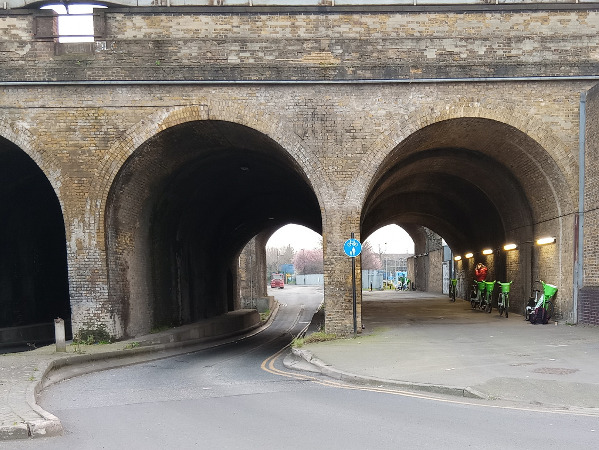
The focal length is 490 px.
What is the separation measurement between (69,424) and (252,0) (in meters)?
10.8

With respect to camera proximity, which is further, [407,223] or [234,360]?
[407,223]

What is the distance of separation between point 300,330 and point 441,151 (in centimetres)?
1160

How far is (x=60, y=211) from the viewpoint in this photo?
19.6 meters

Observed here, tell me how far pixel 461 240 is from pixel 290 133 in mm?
16942

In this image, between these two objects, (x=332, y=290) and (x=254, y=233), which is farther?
(x=254, y=233)

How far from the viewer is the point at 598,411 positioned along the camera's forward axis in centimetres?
577

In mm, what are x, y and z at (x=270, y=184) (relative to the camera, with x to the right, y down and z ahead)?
(-1227, -1718, 20863)

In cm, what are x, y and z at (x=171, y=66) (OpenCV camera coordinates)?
(-319, -392, 1211)

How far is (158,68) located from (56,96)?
261cm

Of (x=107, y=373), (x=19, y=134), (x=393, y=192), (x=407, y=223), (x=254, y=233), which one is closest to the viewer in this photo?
(x=107, y=373)

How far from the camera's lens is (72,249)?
11977 millimetres

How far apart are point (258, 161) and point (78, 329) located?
8.07 m

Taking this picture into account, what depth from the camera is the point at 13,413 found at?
5625mm

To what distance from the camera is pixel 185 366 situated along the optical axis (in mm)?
10929

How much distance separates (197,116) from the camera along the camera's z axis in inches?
480

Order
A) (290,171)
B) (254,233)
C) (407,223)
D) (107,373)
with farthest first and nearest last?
(407,223) → (254,233) → (290,171) → (107,373)

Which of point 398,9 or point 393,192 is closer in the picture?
point 398,9

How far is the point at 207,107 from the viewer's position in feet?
40.1

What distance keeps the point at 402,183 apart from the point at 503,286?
723cm

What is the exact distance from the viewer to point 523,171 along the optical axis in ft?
47.5

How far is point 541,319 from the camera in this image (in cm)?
1368

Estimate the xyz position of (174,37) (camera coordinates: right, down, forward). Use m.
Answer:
(-3.19, -4.78, 12.46)
